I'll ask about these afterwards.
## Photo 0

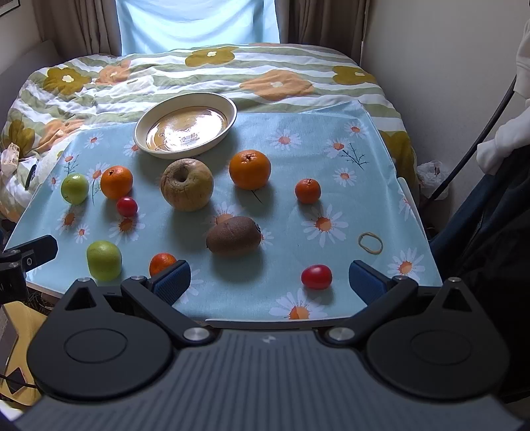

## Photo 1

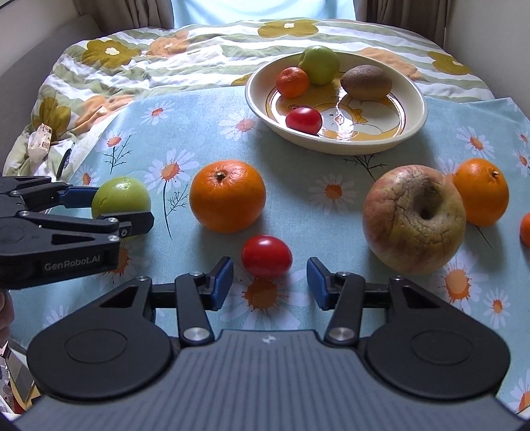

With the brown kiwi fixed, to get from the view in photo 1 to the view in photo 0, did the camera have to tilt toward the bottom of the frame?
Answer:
No
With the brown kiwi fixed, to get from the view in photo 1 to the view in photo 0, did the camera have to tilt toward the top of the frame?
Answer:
Yes
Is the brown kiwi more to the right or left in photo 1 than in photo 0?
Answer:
Right
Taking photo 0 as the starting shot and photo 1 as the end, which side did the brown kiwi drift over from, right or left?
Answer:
Left
